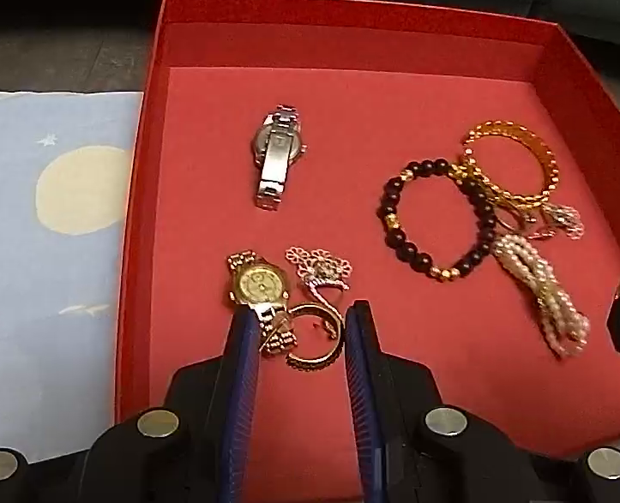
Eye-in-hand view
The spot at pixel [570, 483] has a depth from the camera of 3 in.
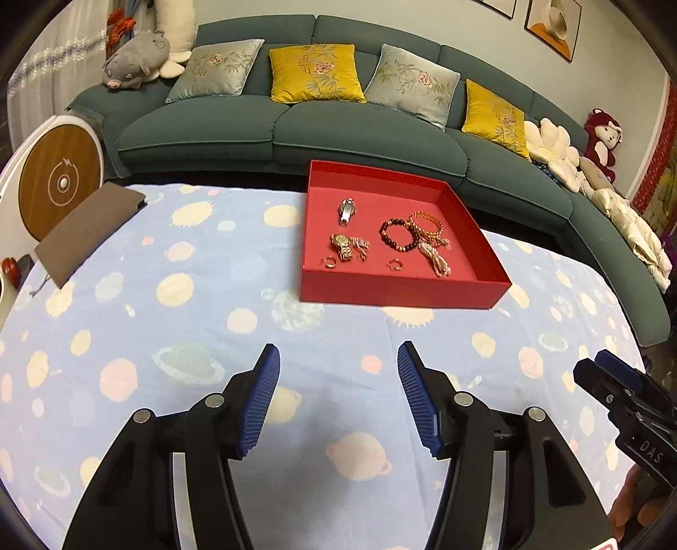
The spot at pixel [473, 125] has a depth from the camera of 39 in.
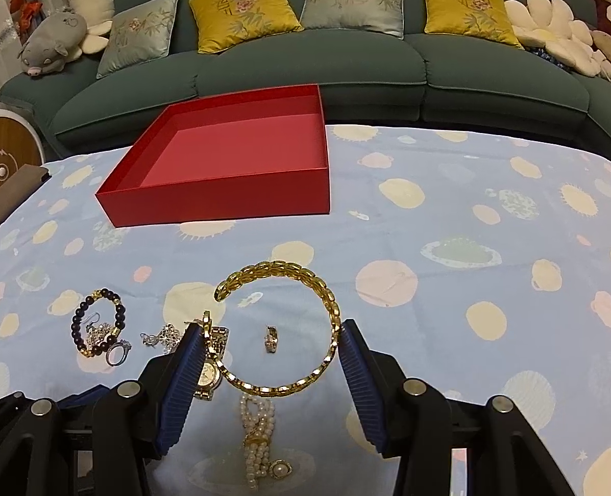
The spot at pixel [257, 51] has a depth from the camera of 34 in.
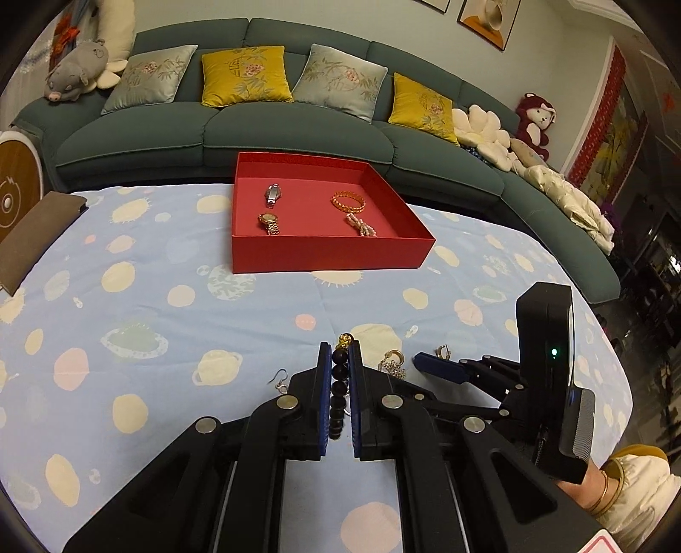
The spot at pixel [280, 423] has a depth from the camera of 3 in.
